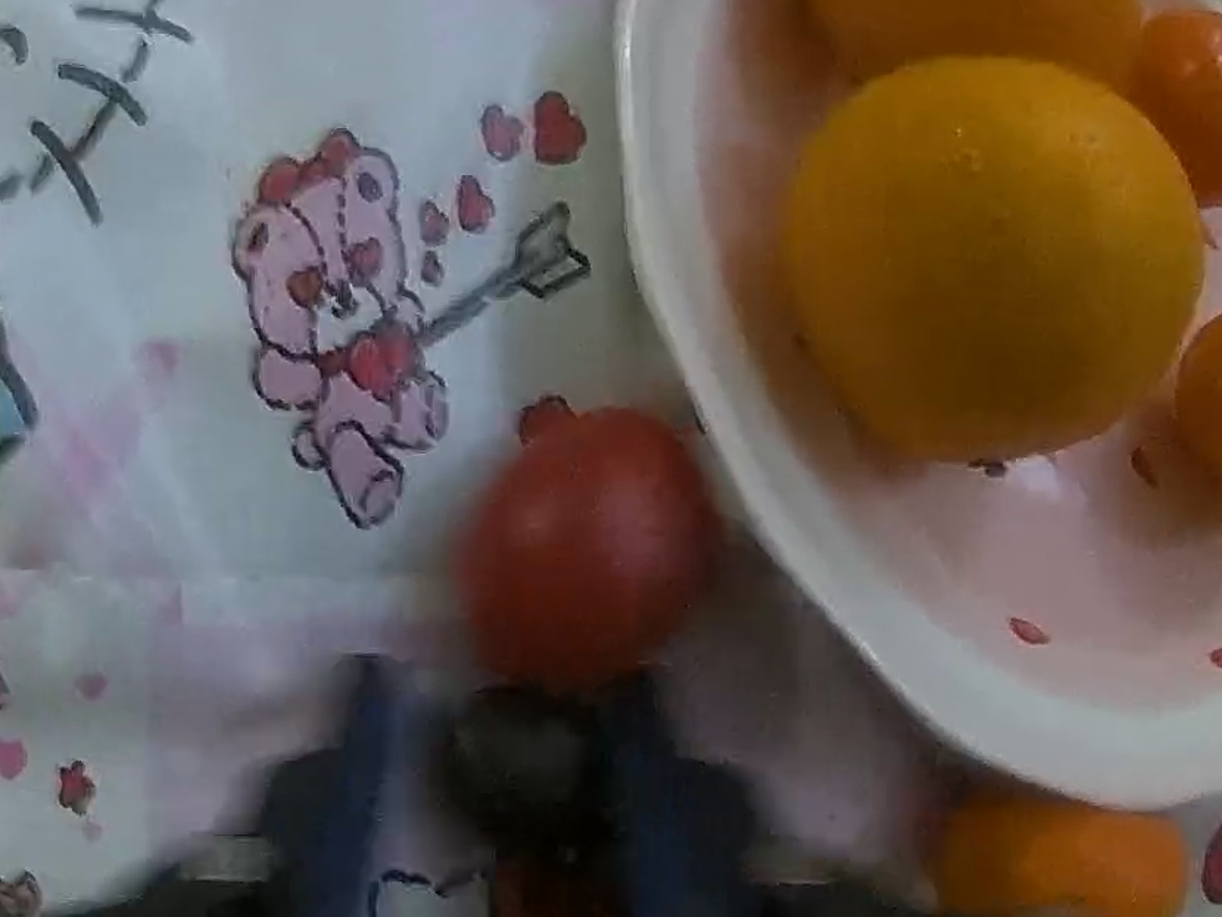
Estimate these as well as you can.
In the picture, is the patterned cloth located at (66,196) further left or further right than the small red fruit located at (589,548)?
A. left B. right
A
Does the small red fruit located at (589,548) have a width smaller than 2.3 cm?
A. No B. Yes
A
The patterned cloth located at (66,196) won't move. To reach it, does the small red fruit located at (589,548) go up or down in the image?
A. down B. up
B
